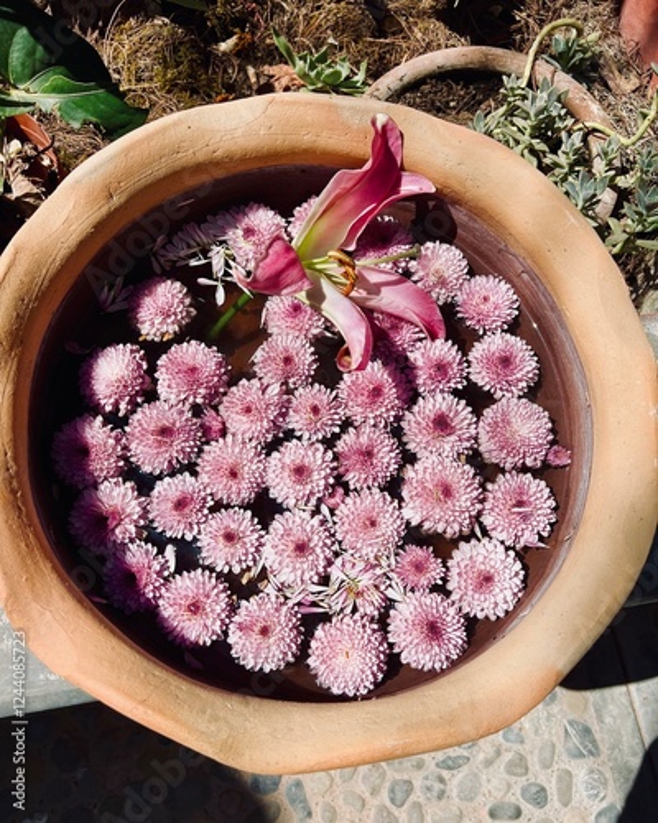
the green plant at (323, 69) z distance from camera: 1.043 metres.
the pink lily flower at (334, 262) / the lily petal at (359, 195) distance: 0.046 metres.
